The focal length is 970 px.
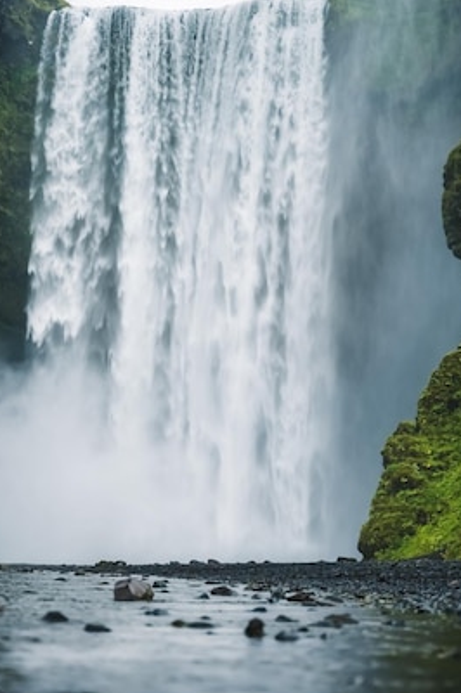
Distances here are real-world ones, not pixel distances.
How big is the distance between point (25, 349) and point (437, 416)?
23712mm

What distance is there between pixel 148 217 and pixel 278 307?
789cm

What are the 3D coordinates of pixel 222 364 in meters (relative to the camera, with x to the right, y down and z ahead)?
(-0.34, 0.79, 41.65)

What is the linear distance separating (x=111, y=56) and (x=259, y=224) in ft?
41.2

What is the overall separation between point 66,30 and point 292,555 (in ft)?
96.2

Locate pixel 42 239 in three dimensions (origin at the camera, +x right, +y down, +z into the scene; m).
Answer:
(-9.07, -5.13, 46.54)

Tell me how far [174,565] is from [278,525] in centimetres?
1148

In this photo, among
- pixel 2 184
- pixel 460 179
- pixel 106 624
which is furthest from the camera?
pixel 2 184

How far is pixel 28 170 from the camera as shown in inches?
1951

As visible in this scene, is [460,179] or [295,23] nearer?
[460,179]

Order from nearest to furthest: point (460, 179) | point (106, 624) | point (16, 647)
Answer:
point (16, 647)
point (106, 624)
point (460, 179)

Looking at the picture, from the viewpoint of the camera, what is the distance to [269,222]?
1687 inches

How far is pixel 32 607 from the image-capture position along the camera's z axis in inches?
407

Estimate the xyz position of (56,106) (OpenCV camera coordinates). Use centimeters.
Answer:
(-883, -1213, 4931)

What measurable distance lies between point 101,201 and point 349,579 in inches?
1246

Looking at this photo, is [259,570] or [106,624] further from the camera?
[259,570]

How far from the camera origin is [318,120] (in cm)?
4393

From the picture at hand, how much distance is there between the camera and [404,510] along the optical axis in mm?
27211

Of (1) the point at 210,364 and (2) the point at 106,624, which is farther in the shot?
(1) the point at 210,364

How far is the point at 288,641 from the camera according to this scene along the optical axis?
703 centimetres

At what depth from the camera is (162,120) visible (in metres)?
46.3

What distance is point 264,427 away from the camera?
134ft

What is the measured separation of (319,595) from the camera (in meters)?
13.3
